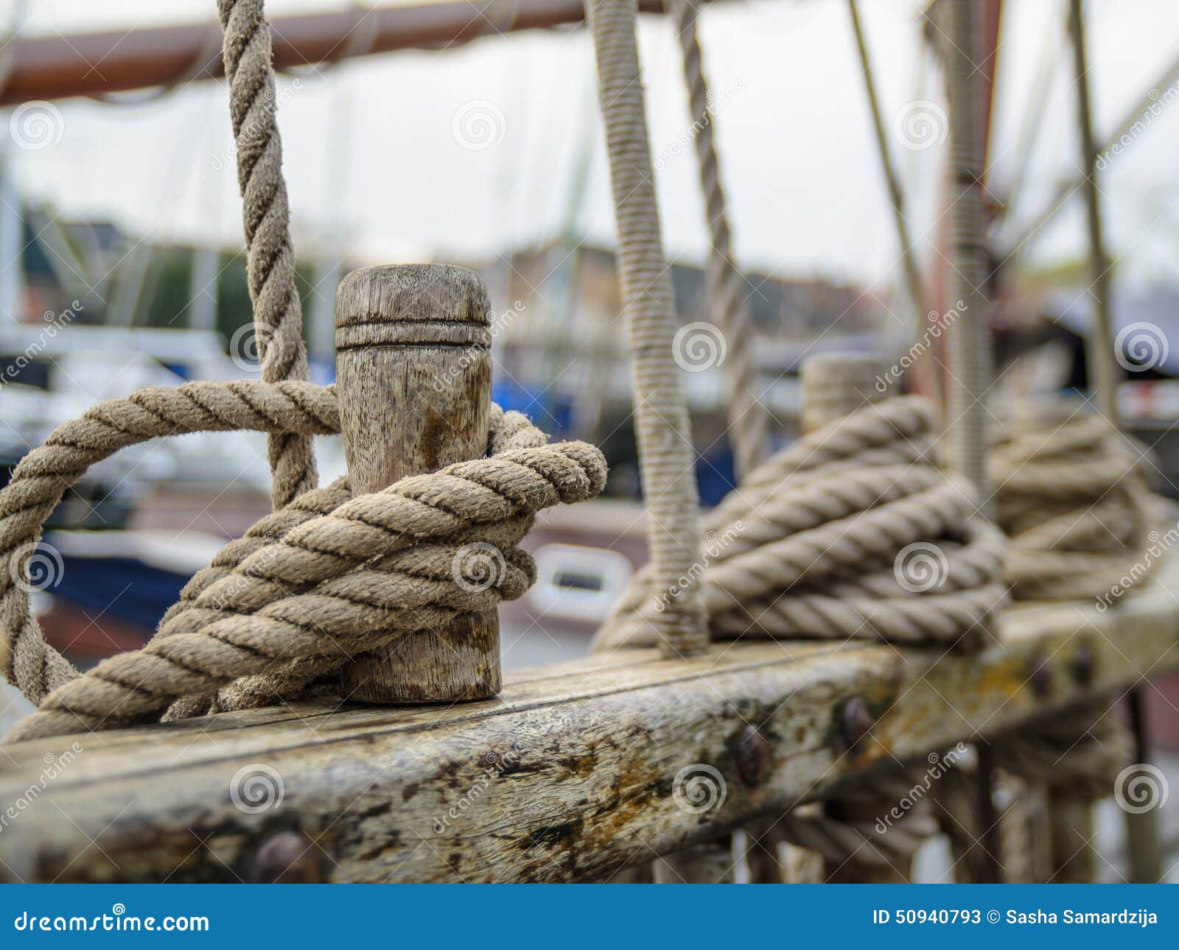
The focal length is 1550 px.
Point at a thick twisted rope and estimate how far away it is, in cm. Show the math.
Position in the image: (840, 545)
Opposite edges: (599, 630), (988, 523)
Size in the image = √((988 - 599)² + (630 - 523)²) = 403 px
Physical size ≈ 22.9 cm
Depth = focal length × physical size / size in the image = 1550 × 22.9 / 403 = 88.1 cm
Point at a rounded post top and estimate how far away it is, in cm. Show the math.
Position in the image: (412, 306)
Opposite edges: (336, 308), (489, 306)
Size in the image = √((489 - 336)² + (308 - 306)²) = 153 px
Physical size ≈ 6.4 cm
Depth = focal length × physical size / size in the image = 1550 × 6.4 / 153 = 64.8 cm
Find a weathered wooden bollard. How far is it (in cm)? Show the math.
Position in the image: (418, 434)
Opposite edges: (407, 268), (428, 699)
Size in the image = √((428 - 407)² + (699 - 268)²) = 432 px
Physical size ≈ 18.4 cm
Depth = focal length × physical size / size in the image = 1550 × 18.4 / 432 = 66.0 cm
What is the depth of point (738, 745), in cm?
74.9
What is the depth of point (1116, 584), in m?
1.119
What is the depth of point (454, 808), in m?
0.617
